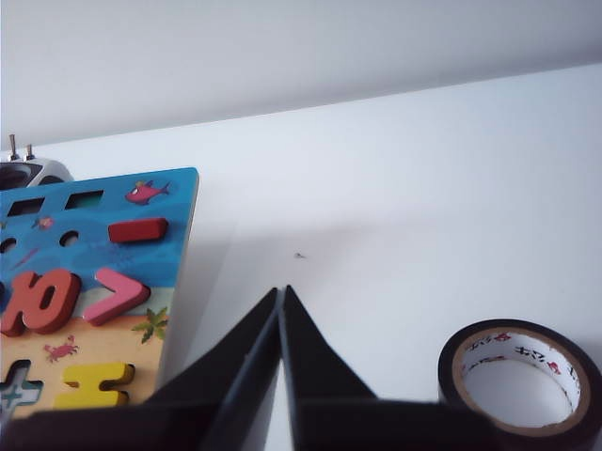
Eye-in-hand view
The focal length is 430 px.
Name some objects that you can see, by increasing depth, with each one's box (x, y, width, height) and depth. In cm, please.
- black tape roll: [438, 319, 164, 132]; 19.8 cm
- yellow puzzle piece: [55, 363, 80, 46]; 20.9 cm
- pink puzzle piece: [83, 268, 67, 58]; 23.6 cm
- red puzzle piece: [1, 269, 80, 67]; 24.2 cm
- red puzzle piece: [108, 218, 60, 24]; 25.9 cm
- wooden puzzle board: [0, 168, 198, 252]; 26.1 cm
- white remote controller: [0, 134, 73, 57]; 37.0 cm

